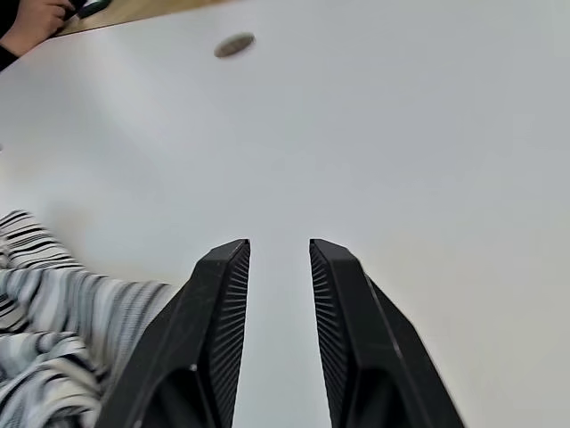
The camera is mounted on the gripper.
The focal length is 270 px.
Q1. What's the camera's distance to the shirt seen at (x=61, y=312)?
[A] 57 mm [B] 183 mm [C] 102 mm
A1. [B]

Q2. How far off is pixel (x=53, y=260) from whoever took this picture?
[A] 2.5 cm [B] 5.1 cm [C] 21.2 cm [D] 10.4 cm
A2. [C]

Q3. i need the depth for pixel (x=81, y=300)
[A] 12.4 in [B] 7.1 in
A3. [B]

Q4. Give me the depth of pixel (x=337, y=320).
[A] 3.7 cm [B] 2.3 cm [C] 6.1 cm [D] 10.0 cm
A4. [C]

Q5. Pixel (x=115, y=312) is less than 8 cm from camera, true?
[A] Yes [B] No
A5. [B]

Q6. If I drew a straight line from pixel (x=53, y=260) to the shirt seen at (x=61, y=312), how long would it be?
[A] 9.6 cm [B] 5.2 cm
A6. [B]

